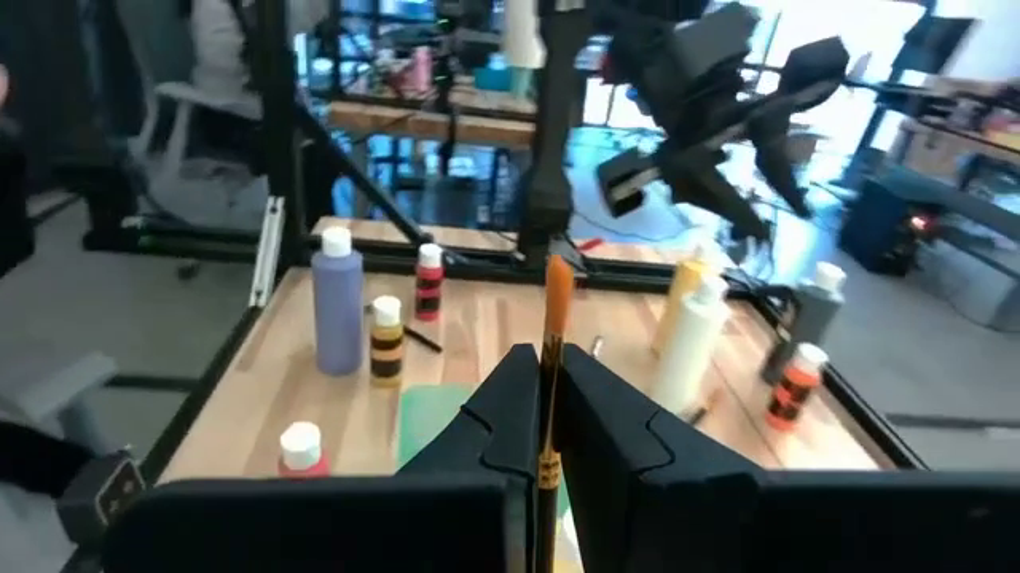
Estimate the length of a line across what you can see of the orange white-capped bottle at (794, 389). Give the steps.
True size ≈ 10.5 cm
Edges: (773, 427), (819, 347)
Apparent size = √((819 - 773)² + (427 - 347)²) = 92 px
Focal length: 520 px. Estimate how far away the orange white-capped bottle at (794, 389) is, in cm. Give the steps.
Distance = focal length · true size / apparent size = 520 · 10.5 / 92 = 59.3 cm
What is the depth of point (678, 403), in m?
0.580
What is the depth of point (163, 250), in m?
0.741
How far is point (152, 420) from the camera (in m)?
1.512
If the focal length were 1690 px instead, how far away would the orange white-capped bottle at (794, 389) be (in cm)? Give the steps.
Distance = focal length · true size / apparent size = 1690 · 10.5 / 92 = 192.9 cm
